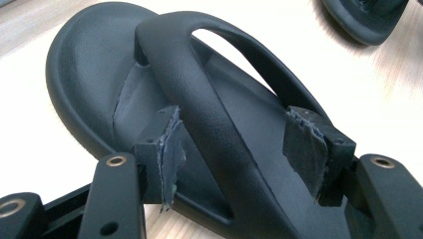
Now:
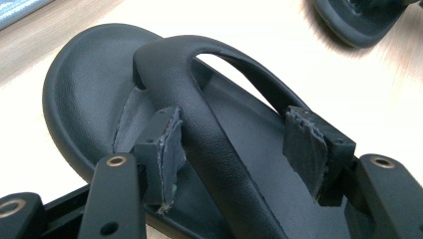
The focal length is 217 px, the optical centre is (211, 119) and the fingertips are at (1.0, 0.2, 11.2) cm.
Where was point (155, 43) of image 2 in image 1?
[156, 17]
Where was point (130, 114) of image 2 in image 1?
[130, 87]
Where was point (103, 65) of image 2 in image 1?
[105, 40]
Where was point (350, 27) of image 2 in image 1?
[362, 25]
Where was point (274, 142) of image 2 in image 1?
[272, 123]
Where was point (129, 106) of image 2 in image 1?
[129, 80]
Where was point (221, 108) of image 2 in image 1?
[220, 86]
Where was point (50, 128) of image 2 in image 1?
[53, 97]
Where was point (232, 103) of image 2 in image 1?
[230, 81]
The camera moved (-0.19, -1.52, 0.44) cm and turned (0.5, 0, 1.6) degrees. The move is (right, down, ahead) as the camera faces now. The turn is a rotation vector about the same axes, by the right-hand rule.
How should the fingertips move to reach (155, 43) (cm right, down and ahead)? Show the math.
In image 1: (156, 17)
Lens distortion: small
Without the rotation = (156, 17) rotated by (-0.5, 0, -1.6) degrees = (153, 21)
Shift in y = 21 - 43 = -22 px
Pixels from centre = 21 - 119 = -98 px
Depth = (focal length · move down - pixels from centre · move ahead) / shift = (217 · (-1.52) - (-98) · 0.44) / (-22) = (-329.84 - (-43.12)) / (-22) = -286.72 / (-22) = 13.0 cm
Right of the camera = (x - centre x) · depth / focal length = (155 - 211) · 13.0 / 217 = -3.4 cm
Down from the camera = (y - centre y) · depth / focal length = (43 - 119) · 13.0 / 217 = -4.6 cm
Offset = (right, down, depth) - fingertips = (-3.4, -4.6, 13.0) - (1.0, 0.2, 11.2) = (-4.4, -4.8, 1.8) cm
Between the fingers? no
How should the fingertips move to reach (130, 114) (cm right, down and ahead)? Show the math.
In image 1: (130, 87)
Lens distortion: small
Without the rotation = (130, 87) rotated by (-0.5, 0, -1.6) degrees = (129, 91)
Shift in y = 91 - 114 = -23 px
Pixels from centre = 91 - 119 = -28 px
Depth = (focal length · move down - pixels from centre · move ahead) / shift = (217 · (-1.52) - (-28) · 0.44) / (-23) = (-329.84 - (-12.32)) / (-23) = -317.52 / (-23) = 13.8 cm
Right of the camera = (x - centre x) · depth / focal length = (130 - 211) · 13.8 / 217 = -5.2 cm
Down from the camera = (y - centre y) · depth / focal length = (114 - 119) · 13.8 / 217 = -0.3 cm
Offset = (right, down, depth) - fingertips = (-5.2, -0.3, 13.8) - (1.0, 0.2, 11.2) = (-6.2, -0.5, 2.6) cm
Between the fingers? no
